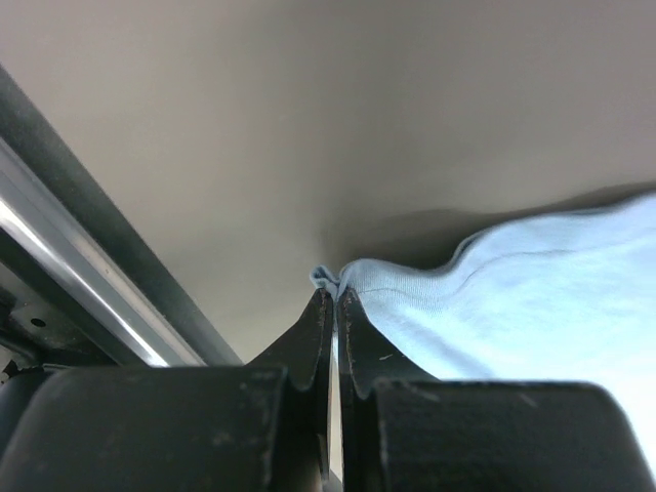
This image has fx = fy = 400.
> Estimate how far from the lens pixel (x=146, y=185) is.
5.7 inches
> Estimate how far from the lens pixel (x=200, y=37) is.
4.5 inches
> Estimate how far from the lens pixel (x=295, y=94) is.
4.8 inches
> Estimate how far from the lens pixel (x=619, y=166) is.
5.3 inches
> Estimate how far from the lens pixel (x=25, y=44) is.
4.6 inches
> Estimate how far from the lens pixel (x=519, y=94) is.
4.7 inches
